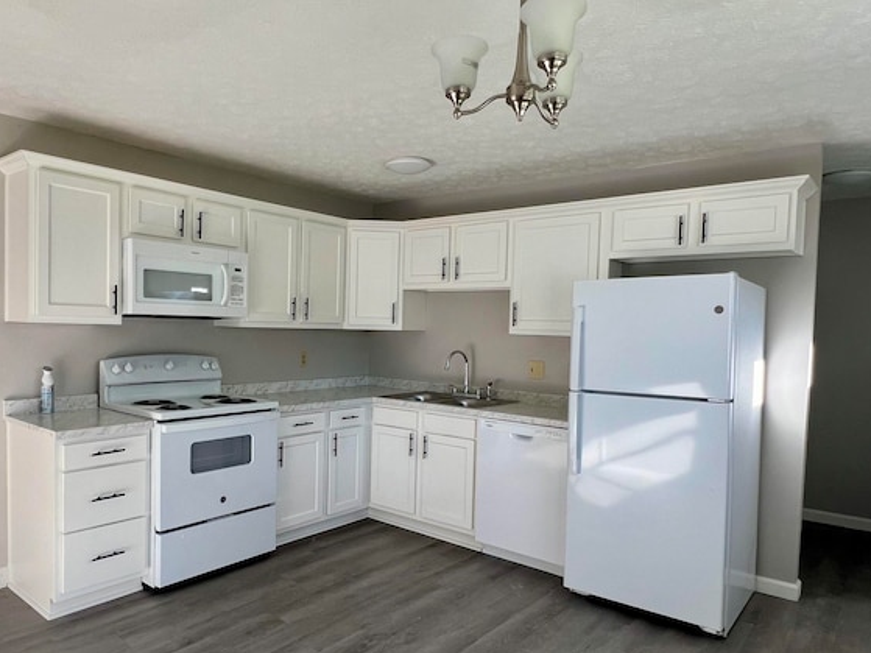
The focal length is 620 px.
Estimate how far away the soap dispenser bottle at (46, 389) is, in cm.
323.2
